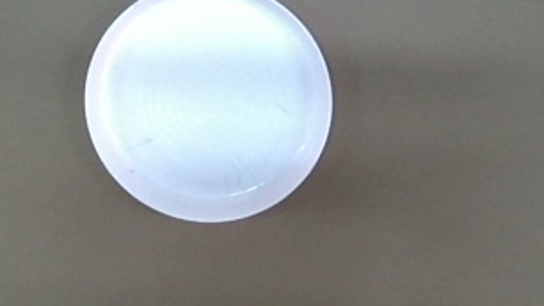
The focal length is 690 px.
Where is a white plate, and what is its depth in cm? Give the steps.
Location: (208, 102)
Endpoints: (84, 101), (333, 101)
Size in the image = 333 - 84 = 249 px
True size ~ 18.7 cm
Depth = focal length * true size / size in the image = 690 * 18.7 / 249 = 51.8 cm
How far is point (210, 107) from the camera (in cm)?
53.0
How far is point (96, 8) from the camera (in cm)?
52.1
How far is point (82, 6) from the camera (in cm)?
52.0
